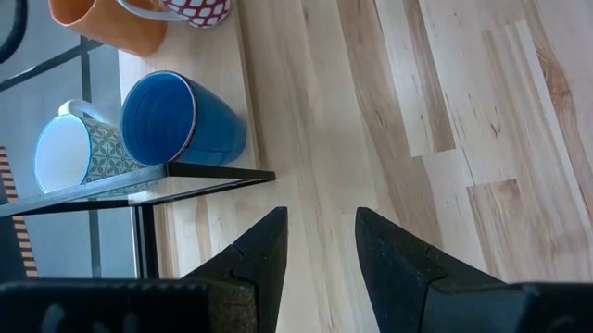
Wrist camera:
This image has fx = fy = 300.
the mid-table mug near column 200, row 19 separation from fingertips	13.5 inches.
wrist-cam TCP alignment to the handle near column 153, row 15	Left: 6.6 inches and up: 4.0 inches.
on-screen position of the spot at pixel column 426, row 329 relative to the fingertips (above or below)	Below.
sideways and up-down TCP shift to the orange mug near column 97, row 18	Left: 9.0 inches and up: 3.9 inches.
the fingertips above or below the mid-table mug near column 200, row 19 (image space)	Below.
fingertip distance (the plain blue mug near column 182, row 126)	10.0 inches.
